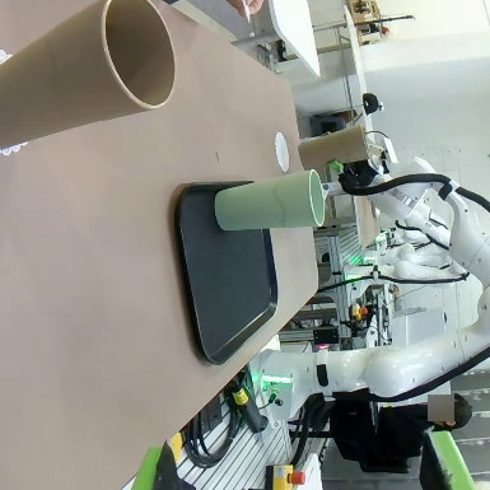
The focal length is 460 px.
Query: If you edit the photo so the mint cup @ (289, 200) and the tan cup @ (102, 66) trade places, would the tan cup @ (102, 66) then be on the left or right of the mint cup @ (289, 200)?
A. left
B. right
Result: B
Query: If the mint cup @ (289, 200) is nudged a bit to the left in the camera view, does the horizontal gap between it and the tan cup @ (102, 66) shrink?
A. no
B. yes
Result: B
